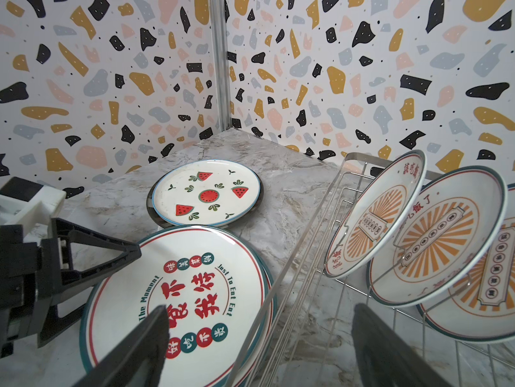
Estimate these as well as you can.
Operator: Relative to my gripper, is the dish rack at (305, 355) on the left or the right?
Robot: Right
Operator: For the gripper to line up with the dish rack, what vertical move in the gripper's frame is needed?
Robot: 7.0in down
Operator: How far in front of the end effector tip, along its axis, is the dish rack?
Robot: 3.1in
